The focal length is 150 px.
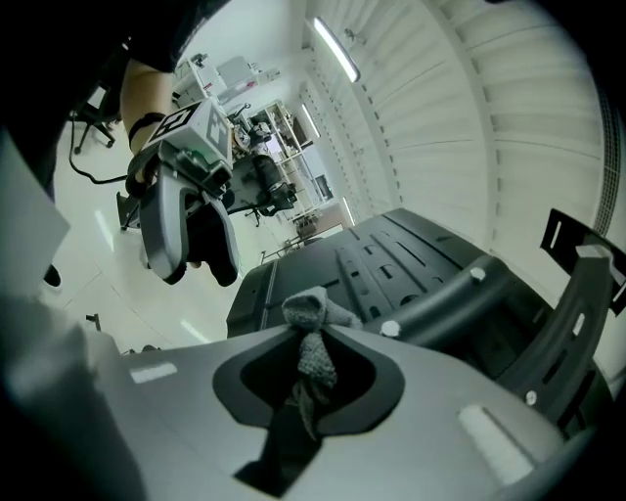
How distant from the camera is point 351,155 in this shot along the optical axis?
136.85 inches

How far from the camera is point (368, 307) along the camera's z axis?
0.173 m

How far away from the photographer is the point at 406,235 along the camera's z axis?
38.5cm

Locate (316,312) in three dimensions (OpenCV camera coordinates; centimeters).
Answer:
(0.2, 4.3, 9.8)

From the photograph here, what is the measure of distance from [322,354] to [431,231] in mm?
461

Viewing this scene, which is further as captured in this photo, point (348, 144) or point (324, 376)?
point (348, 144)

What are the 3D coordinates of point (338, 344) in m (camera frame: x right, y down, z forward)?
(0.015, 0.056, 0.079)

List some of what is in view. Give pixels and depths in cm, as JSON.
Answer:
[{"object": "small grey cloth", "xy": [311, 338], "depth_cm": 9.2}]

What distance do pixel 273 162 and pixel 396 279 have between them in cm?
133.4

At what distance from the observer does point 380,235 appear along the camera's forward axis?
28.6 centimetres

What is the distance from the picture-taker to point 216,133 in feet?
0.404

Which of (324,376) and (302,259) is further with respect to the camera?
(302,259)

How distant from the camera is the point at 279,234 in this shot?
181.50 inches

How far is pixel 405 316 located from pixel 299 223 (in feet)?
18.447

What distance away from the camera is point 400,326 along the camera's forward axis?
96 mm

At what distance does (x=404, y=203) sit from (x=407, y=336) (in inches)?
117.91

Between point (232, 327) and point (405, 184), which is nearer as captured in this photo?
point (232, 327)

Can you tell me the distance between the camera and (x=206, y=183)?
0.449 feet
